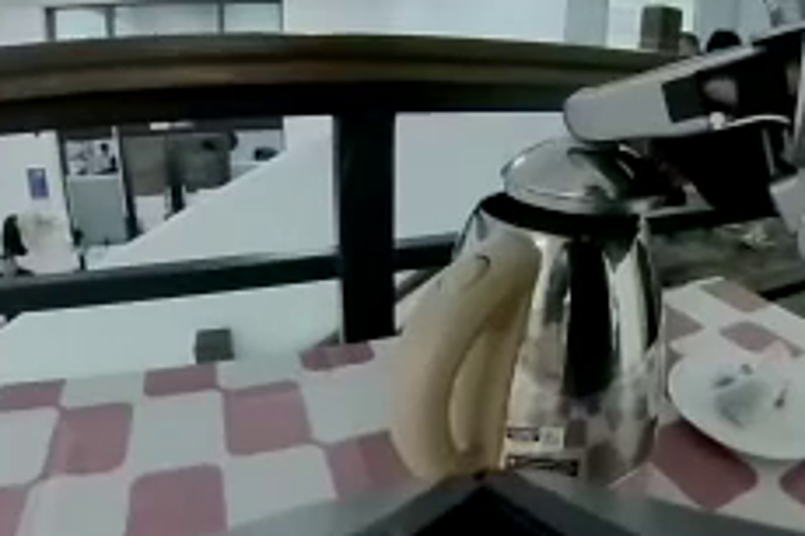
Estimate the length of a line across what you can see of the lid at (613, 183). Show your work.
Real size ≈ 9.6 cm
Edge pixels: (505, 167), (678, 194)
Size in the image = √((678 - 505)² + (194 - 167)²) = 175 px
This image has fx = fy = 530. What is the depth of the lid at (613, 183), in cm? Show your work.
Distance from the camera = focal length × real size / size in the image = 530 × 9.6 / 175 = 29.1 cm
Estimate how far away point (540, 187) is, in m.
0.277
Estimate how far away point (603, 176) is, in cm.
26.7
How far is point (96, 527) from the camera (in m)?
0.262
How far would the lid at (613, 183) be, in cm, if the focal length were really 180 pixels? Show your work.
Distance from the camera = focal length × real size / size in the image = 180 × 9.6 / 175 = 9.9 cm
